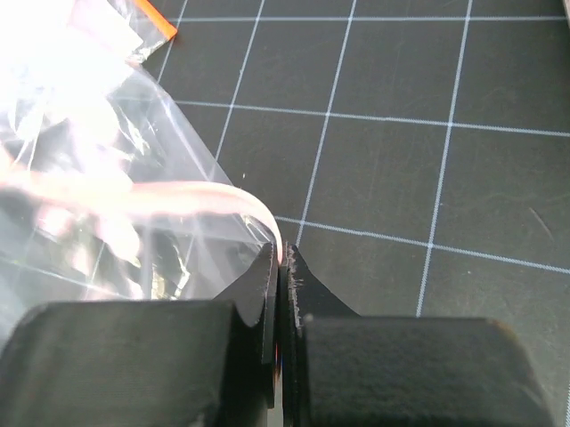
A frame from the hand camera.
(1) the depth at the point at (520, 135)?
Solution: 11.1 inches
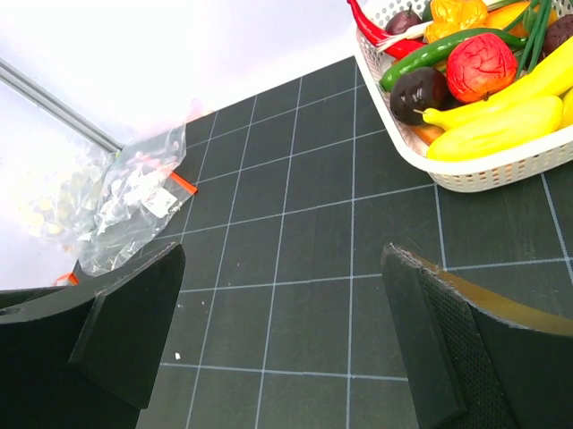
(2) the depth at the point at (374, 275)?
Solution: 15.8 inches
